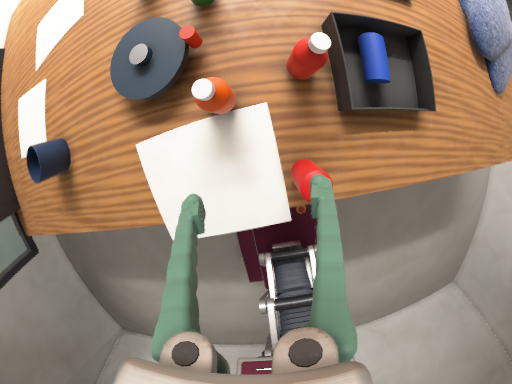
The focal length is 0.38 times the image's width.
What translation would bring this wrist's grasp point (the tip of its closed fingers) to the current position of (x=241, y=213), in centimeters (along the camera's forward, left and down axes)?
(22.0, 3.0, 4.0)

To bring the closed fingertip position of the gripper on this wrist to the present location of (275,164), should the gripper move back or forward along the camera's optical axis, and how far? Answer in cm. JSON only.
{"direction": "forward", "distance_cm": 18.3}

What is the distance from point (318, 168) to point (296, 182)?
4.3 cm

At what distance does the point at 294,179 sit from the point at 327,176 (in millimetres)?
68

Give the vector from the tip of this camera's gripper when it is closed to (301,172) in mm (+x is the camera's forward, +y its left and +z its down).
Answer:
(122, -71, -34)

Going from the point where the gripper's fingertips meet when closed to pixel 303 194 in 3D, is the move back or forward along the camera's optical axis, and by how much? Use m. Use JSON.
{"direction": "forward", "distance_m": 0.107}

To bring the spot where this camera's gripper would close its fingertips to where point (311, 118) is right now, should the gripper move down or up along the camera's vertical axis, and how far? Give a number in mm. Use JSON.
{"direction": "up", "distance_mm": 138}

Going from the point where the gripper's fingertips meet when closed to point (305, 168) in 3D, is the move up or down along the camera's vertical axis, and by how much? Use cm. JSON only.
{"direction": "up", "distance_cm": 4.1}

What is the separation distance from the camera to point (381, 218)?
4.036 ft

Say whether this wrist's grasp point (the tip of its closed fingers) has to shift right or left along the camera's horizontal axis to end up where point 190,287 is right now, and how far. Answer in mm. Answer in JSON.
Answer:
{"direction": "left", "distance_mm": 29}

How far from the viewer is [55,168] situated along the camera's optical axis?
30.3 cm

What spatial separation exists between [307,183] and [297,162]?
8.6 cm

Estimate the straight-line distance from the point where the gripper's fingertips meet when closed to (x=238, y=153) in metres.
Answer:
0.194

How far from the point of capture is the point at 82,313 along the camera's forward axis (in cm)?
144.0

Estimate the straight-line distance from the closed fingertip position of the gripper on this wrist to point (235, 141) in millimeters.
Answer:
198

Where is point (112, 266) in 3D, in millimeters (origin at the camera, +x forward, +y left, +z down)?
(1475, 1447, 751)

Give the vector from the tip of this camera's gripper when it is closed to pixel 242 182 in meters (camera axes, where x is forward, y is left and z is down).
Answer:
(0.196, 0.026, -0.022)

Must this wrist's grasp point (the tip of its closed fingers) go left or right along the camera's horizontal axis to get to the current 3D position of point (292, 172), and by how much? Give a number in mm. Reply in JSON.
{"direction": "right", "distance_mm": 66}

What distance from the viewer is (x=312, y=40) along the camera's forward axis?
0.172m

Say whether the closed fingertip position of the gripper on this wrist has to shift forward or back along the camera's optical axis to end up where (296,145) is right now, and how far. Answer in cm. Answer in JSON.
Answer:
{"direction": "forward", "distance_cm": 17.2}
